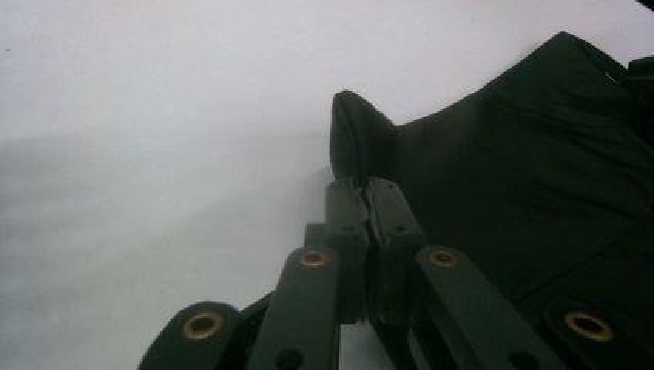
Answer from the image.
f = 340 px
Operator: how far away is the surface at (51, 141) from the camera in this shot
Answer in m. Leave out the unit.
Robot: 0.153
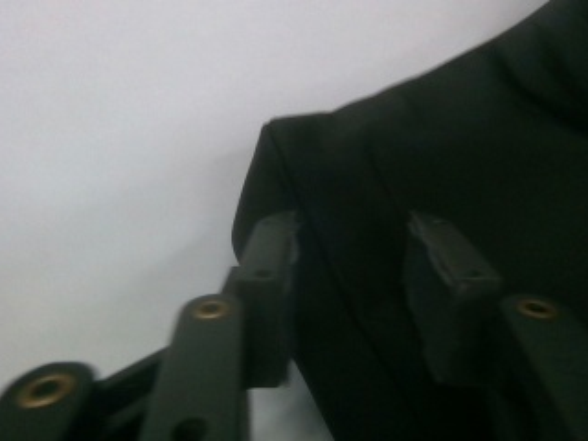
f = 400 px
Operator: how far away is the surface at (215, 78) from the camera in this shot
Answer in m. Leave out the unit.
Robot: 0.190
